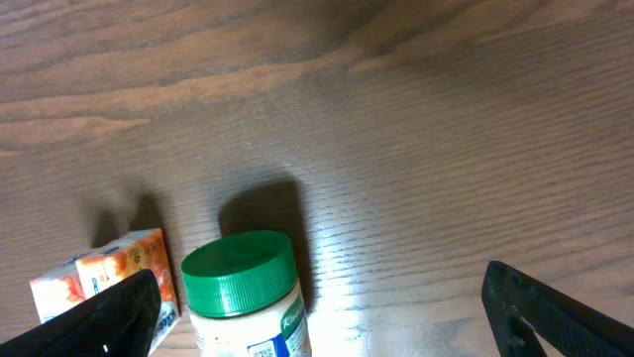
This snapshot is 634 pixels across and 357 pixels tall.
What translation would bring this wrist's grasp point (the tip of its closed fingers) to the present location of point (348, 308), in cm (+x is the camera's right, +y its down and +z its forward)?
(2.5, 5.9, 13.4)

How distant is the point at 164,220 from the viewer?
229 millimetres

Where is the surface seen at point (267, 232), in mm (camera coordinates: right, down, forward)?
(-29, 35, 205)

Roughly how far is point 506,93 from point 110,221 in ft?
0.93

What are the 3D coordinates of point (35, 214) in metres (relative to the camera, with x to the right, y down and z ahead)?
(-0.208, 0.028, 0.238)

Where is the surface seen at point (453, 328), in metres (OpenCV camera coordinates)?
(0.098, 0.107, 0.225)

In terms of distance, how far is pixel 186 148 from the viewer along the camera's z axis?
0.22m

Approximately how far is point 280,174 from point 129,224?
0.12m

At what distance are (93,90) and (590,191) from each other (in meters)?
0.33

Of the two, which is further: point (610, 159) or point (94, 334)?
point (610, 159)

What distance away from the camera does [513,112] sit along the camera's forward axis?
19.7cm

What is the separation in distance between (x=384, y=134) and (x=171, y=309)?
194 millimetres

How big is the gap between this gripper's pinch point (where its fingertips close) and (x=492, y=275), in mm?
51

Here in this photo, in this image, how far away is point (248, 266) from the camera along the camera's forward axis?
163mm

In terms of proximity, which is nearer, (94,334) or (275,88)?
(94,334)

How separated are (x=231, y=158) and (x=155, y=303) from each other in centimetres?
13.3

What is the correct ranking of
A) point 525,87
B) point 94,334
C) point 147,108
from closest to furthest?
point 94,334 → point 525,87 → point 147,108

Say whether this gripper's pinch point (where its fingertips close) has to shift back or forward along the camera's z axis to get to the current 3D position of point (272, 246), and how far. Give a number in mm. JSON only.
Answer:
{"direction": "forward", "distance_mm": 87}

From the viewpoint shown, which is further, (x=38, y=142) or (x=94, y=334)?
(x=38, y=142)

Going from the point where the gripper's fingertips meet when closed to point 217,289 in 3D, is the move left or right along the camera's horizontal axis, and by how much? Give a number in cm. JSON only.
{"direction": "left", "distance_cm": 4.8}

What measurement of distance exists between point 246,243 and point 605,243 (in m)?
0.23

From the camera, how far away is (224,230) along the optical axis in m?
0.23

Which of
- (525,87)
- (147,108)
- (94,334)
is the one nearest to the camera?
(94,334)

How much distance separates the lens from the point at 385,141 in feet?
0.68

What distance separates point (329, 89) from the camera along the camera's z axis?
204 millimetres

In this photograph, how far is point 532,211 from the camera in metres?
0.21

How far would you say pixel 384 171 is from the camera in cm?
21.0
